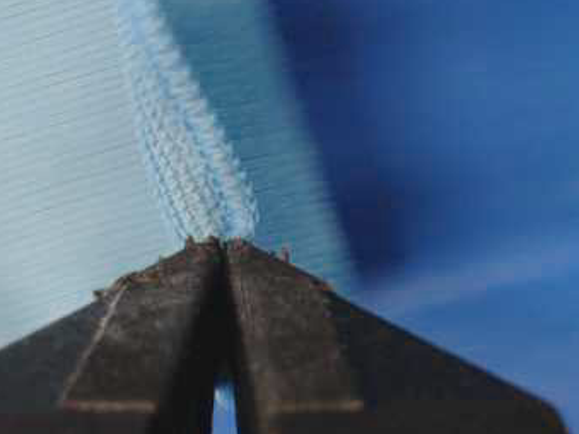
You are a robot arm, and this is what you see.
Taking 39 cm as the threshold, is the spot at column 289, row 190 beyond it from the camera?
No.
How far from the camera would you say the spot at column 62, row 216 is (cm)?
Around 19.8 cm.
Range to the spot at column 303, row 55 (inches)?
About 8.1 in.
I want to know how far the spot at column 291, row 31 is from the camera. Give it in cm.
It's roughly 20.6 cm from the lens.
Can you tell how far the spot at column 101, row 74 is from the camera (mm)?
Roughly 199 mm.
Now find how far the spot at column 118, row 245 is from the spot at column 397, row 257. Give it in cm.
Around 5.1 cm.
